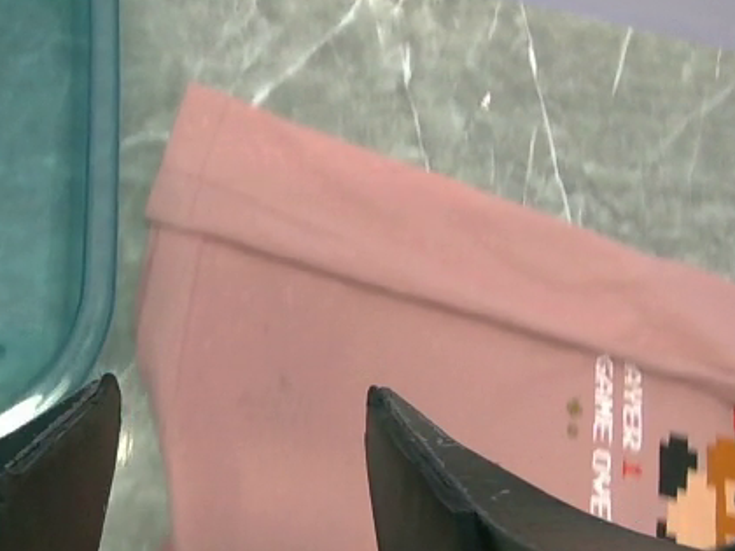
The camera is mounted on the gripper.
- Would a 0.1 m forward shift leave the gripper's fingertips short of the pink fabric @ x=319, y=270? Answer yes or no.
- Yes.
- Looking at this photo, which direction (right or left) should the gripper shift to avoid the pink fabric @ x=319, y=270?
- Left.
